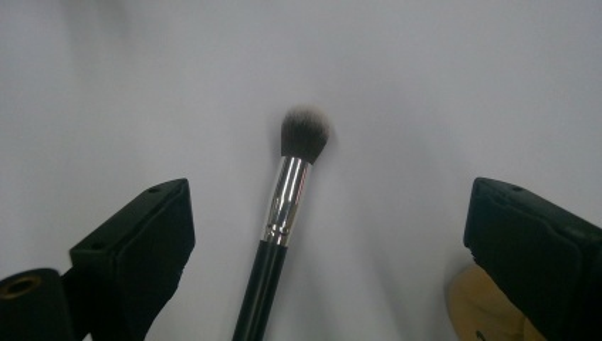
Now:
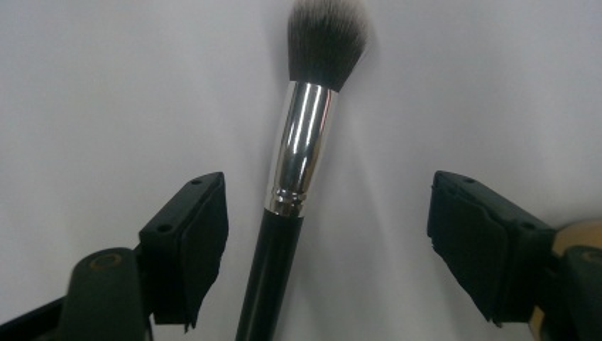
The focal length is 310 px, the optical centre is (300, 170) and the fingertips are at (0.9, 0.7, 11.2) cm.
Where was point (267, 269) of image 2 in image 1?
[259, 285]
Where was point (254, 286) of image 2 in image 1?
[249, 301]
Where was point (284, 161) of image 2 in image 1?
[275, 206]
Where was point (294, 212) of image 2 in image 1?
[281, 241]
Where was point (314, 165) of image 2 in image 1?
[296, 209]
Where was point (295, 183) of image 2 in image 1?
[282, 221]
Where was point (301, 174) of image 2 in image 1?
[286, 214]
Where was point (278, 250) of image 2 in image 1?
[269, 271]
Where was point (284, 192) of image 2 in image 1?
[274, 228]
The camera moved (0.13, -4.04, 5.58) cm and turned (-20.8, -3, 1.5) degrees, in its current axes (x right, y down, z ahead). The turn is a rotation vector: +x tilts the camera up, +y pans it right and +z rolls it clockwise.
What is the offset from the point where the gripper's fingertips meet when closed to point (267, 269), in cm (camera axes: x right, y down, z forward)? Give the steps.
Same point in image 1: (259, 285)
Lens distortion: small
With the camera's turn undone = (259, 285) rotated by (20.8, 3, -1.5) degrees = (279, 168)
Shift in y = 168 - 269 = -101 px
Pixels from centre = 168 - 170 = -2 px
Depth = (focal length * move down - pixels from centre * move ahead) / shift = (310 * (-4.04) - (-2) * 5.58) / (-101) = (-1252.4 - (-11.16)) / (-101) = -1241.24 / (-101) = 12.3 cm
Right of the camera = (x - centre x) * depth / focal length = (267 - 300) * 12.3 / 310 = -1.3 cm
Down from the camera = (y - centre y) * depth / focal length = (269 - 170) * 12.3 / 310 = 3.9 cm
From the fingertips = (right, down, depth) - fingertips = (-1.3, 3.9, 12.3) - (0.9, 0.7, 11.2) = (-2.2, 3.2, 1.1) cm
Between the fingers? no
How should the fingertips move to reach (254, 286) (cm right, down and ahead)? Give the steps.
Same point in image 1: (249, 301)
Lens distortion: small
With the camera's turn undone = (249, 301) rotated by (20.8, 3, -1.5) degrees = (271, 182)
Shift in y = 182 - 286 = -104 px
Pixels from centre = 182 - 170 = 12 px
Depth = (focal length * move down - pixels from centre * move ahead) / shift = (310 * (-4.04) - 12 * 5.58) / (-104) = (-1252.4 - 66.96) / (-104) = -1319.36 / (-104) = 12.7 cm
Right of the camera = (x - centre x) * depth / focal length = (254 - 300) * 12.7 / 310 = -1.9 cm
Down from the camera = (y - centre y) * depth / focal length = (286 - 170) * 12.7 / 310 = 4.8 cm
From the fingertips = (right, down, depth) - fingertips = (-1.9, 4.8, 12.7) - (0.9, 0.7, 11.2) = (-2.8, 4.1, 1.5) cm
Between the fingers? no
